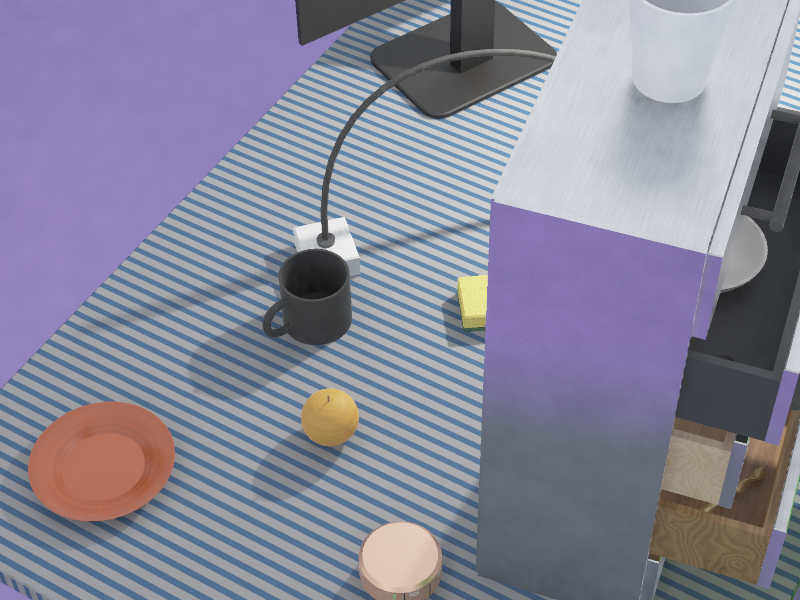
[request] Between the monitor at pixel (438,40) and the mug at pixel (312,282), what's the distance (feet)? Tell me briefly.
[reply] 1.6 ft or so.
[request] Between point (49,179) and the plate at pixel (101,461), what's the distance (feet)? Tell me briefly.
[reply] 4.7 ft or so.
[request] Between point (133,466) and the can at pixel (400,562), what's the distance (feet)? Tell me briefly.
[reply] 1.1 ft or so.
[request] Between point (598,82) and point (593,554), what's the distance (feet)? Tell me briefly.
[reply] 1.6 ft or so.
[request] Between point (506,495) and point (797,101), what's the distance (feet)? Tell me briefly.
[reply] 2.8 ft or so.
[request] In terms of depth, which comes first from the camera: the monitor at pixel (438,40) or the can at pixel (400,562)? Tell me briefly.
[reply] Going with the can.
